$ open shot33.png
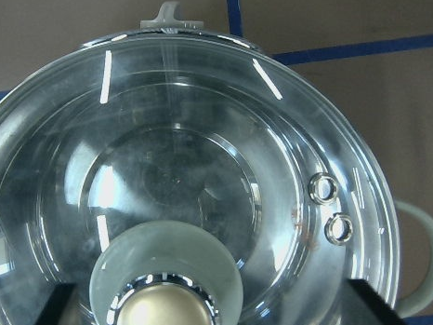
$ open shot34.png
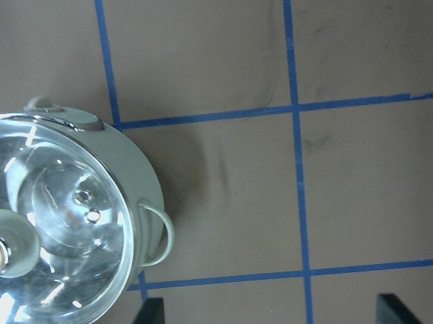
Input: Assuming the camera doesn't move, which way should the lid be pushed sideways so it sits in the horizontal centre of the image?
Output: right
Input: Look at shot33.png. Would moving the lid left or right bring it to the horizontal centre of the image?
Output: left
